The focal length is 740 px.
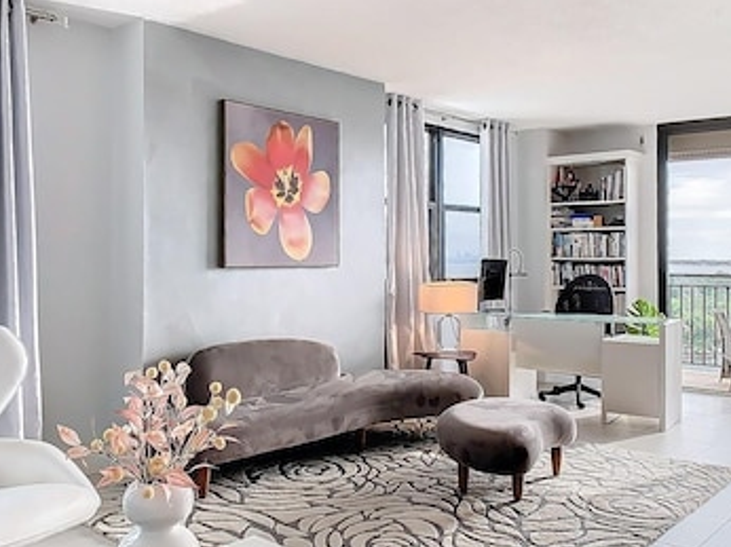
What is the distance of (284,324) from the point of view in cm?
490

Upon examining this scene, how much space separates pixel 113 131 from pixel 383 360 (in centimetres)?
264

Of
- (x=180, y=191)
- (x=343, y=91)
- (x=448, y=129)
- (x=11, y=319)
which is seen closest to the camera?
(x=11, y=319)

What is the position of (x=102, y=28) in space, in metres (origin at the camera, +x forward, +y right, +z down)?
(4.23, -1.53, -1.43)

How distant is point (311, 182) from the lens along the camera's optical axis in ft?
16.6

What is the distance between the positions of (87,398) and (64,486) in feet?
5.31

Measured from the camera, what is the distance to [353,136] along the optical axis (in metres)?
5.42

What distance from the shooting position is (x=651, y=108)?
651 cm

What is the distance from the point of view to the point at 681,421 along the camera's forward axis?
553 centimetres

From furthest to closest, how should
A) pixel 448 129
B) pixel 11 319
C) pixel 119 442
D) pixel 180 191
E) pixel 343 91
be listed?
pixel 448 129 > pixel 343 91 > pixel 180 191 > pixel 11 319 > pixel 119 442

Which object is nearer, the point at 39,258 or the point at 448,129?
the point at 39,258

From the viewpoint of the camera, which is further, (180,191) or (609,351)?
(609,351)

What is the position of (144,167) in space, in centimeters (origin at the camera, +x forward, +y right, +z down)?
(407, -124, -59)

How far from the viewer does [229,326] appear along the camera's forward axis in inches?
179

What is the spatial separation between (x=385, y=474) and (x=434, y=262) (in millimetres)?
2788

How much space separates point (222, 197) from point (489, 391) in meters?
2.62

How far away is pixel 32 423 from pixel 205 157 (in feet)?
5.84

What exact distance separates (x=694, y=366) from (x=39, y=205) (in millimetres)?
6648

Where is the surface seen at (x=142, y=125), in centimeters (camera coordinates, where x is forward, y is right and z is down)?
(408, -125, -83)

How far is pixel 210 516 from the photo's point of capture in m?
3.43

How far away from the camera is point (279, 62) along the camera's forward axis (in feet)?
16.0

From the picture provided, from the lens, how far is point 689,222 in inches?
285

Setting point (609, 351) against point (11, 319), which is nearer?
point (11, 319)
